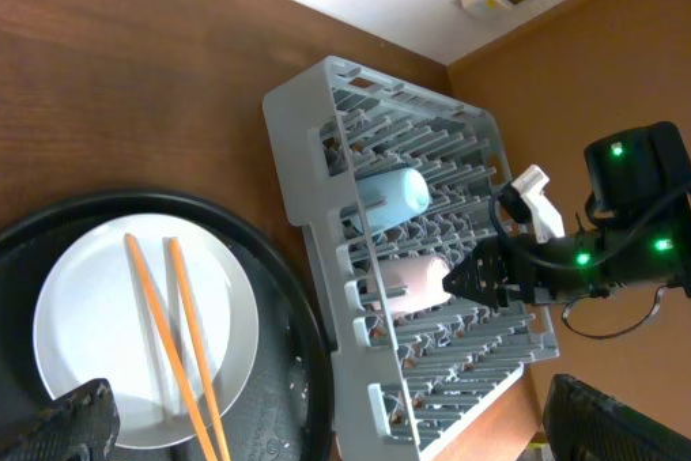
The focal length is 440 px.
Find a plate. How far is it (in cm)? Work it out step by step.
Pixel: (95, 332)
Opposite edges: (57, 261), (239, 392)
Span in the image = √((239 − 57)² + (392 − 261)²) = 224 px
Actual span ≈ 18.6 cm
Depth = focal length × actual span ÷ span in the image = 440 × 18.6 ÷ 224 = 36.5 cm
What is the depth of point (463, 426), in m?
0.638
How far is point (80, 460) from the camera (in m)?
0.083
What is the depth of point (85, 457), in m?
0.084
